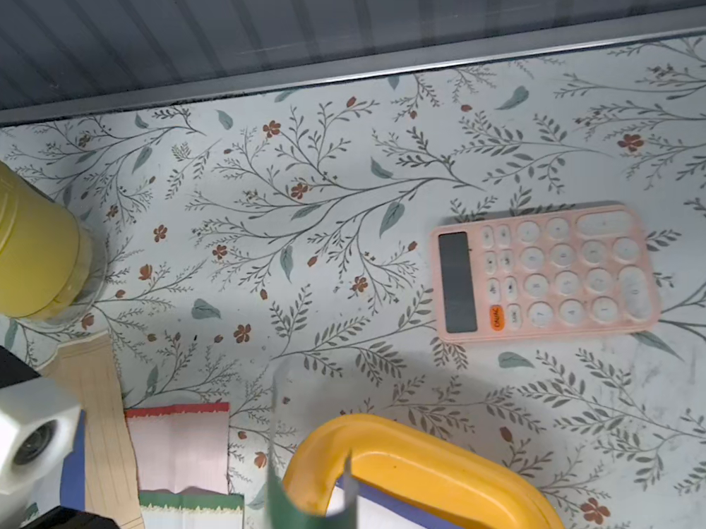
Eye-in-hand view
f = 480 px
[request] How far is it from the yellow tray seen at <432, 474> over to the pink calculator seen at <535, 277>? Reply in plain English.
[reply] It's about 15 cm.
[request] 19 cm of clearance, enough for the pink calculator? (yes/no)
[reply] Yes
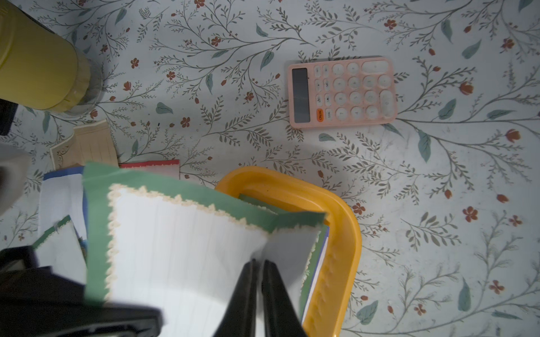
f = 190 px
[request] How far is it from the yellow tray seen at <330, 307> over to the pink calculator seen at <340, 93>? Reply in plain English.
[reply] It's about 24 cm.
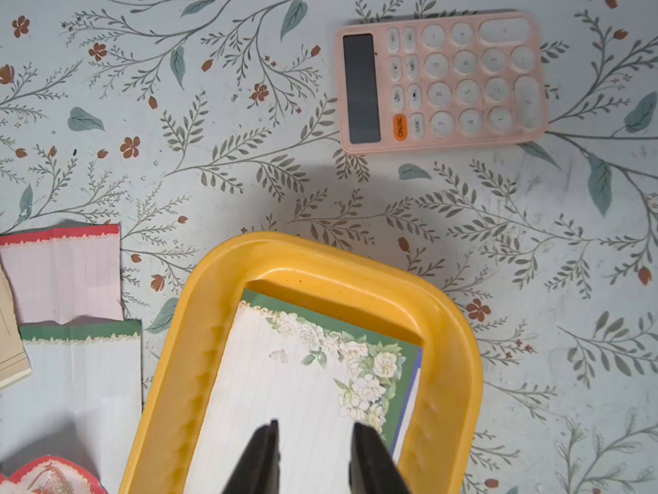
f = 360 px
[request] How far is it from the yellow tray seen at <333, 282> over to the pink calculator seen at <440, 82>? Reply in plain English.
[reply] It's about 15 cm.
